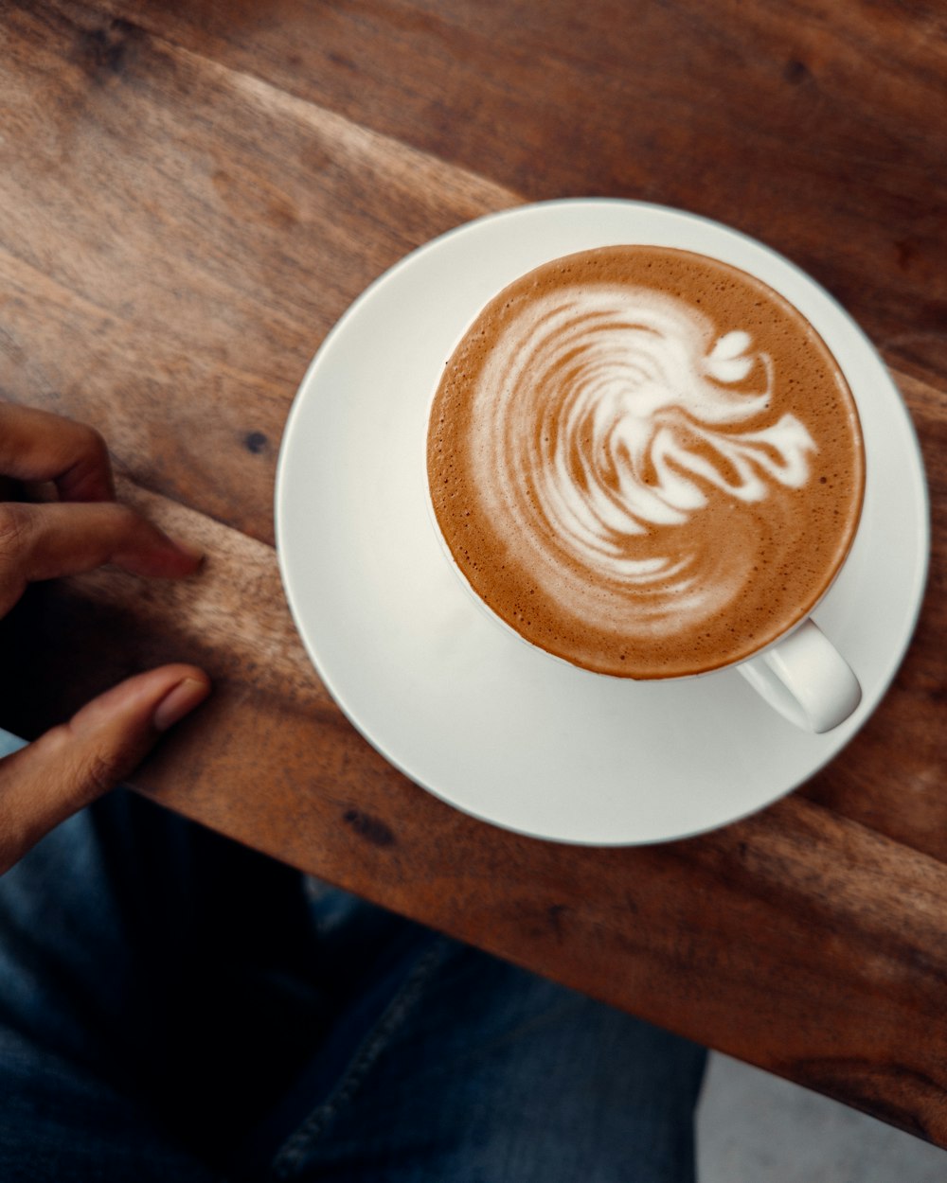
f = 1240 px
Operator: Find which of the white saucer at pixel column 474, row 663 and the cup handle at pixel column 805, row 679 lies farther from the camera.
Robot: The white saucer.
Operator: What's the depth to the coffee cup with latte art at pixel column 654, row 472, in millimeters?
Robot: About 267mm.
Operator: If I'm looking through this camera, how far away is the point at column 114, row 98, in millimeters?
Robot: About 328mm.
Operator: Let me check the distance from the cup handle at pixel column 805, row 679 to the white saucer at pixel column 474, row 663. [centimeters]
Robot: About 8.2cm.
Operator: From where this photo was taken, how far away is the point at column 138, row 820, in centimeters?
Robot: About 39.6cm.
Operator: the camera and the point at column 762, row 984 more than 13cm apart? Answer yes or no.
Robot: Yes.
